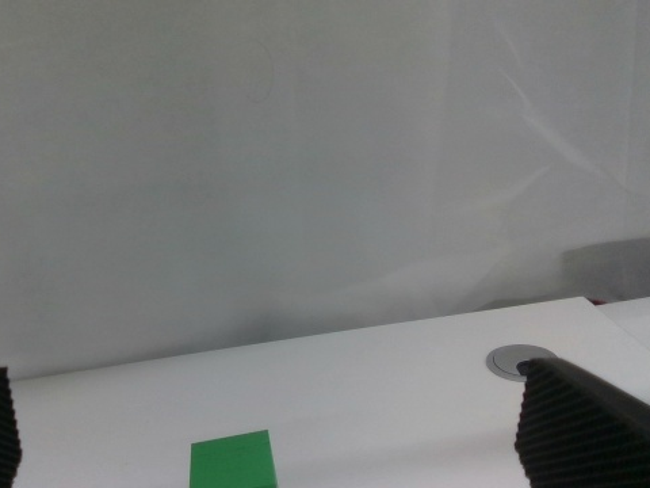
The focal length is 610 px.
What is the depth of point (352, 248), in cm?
61.2
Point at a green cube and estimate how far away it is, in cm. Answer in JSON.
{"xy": [232, 458], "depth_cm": 38.0}
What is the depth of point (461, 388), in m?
0.492
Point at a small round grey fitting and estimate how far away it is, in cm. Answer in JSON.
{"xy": [519, 362], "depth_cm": 51.4}
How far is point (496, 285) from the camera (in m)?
0.648
